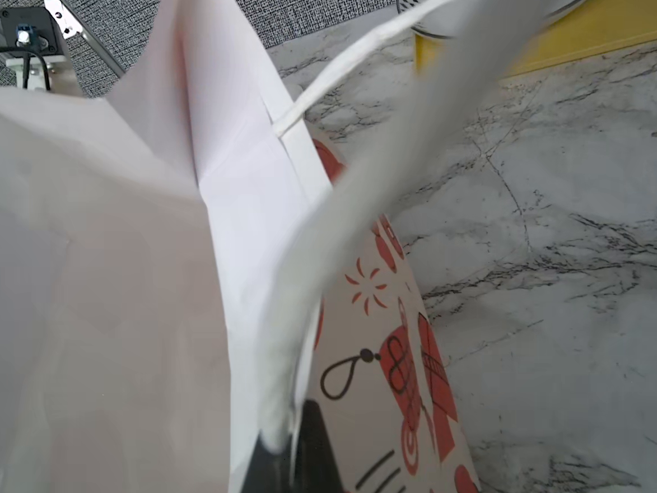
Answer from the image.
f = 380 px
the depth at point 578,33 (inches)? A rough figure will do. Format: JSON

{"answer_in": 15}

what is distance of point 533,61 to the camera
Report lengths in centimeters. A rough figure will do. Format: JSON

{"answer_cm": 38}

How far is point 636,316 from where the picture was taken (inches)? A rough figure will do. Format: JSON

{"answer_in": 10}

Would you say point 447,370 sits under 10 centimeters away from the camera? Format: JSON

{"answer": false}

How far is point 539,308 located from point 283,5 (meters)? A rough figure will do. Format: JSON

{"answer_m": 0.52}

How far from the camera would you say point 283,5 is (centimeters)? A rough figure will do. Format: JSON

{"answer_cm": 55}

